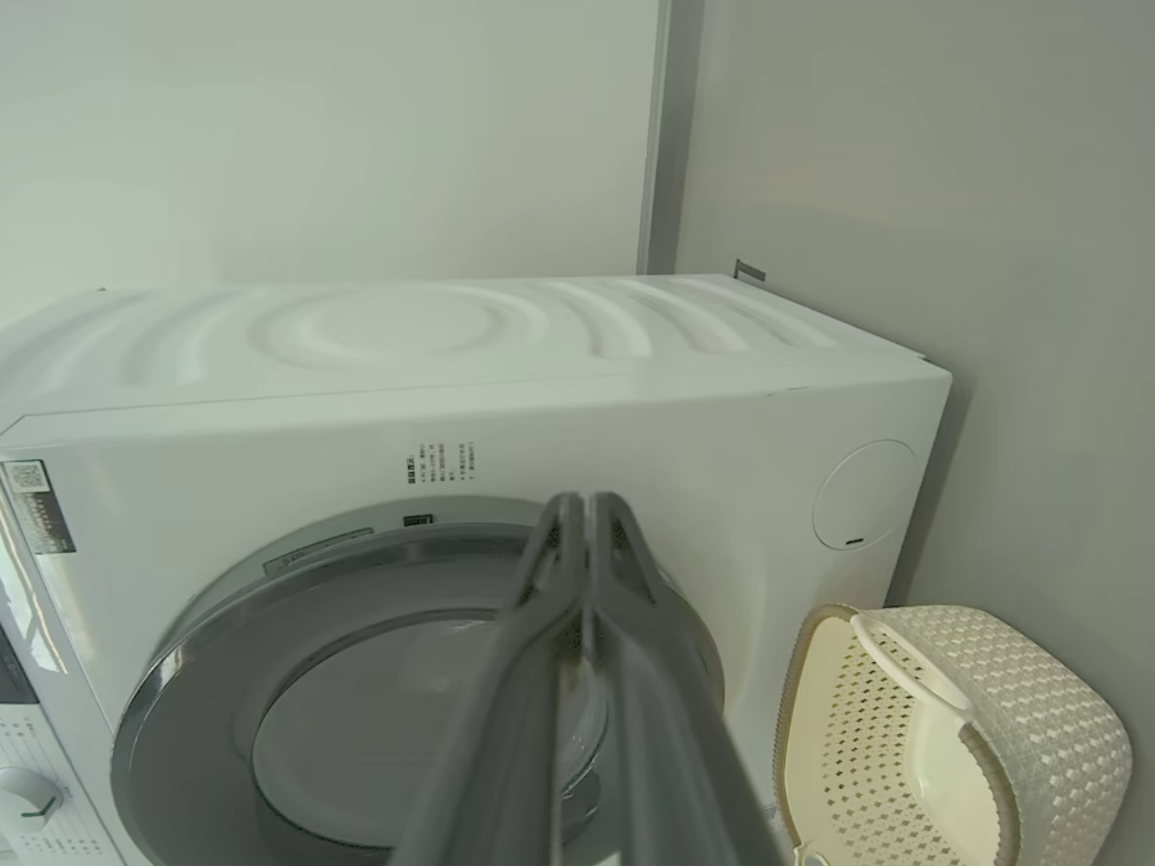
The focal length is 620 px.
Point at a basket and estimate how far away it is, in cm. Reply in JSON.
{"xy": [904, 748], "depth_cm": 56.8}
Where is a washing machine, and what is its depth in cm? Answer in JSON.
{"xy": [180, 511], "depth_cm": 38.3}
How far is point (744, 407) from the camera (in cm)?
43.7
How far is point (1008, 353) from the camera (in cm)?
45.2
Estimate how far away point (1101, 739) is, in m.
0.39
